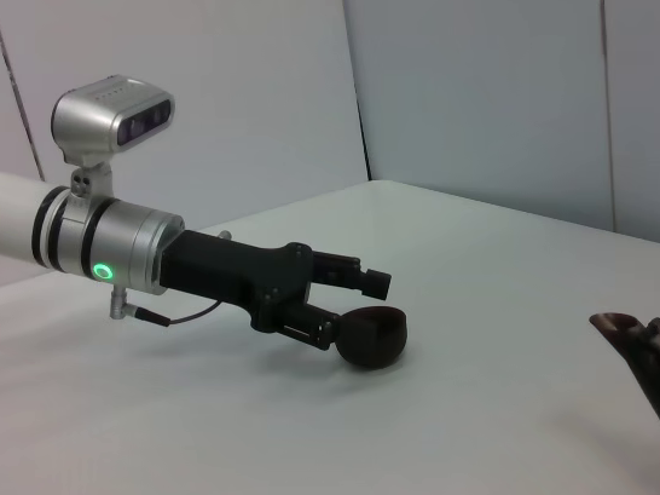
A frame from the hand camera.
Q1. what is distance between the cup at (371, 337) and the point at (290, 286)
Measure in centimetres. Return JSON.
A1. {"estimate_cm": 6}

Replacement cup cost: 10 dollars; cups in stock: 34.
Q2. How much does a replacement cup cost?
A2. A replacement cup costs 10 dollars.

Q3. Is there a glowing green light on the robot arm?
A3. Yes, there is a glowing green ring of light on the arm.

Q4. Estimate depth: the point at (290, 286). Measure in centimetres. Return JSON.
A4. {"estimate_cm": 47}

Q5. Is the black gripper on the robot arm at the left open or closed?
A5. The gripper is open, with its fingers apart.

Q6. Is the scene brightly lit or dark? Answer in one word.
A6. Bright

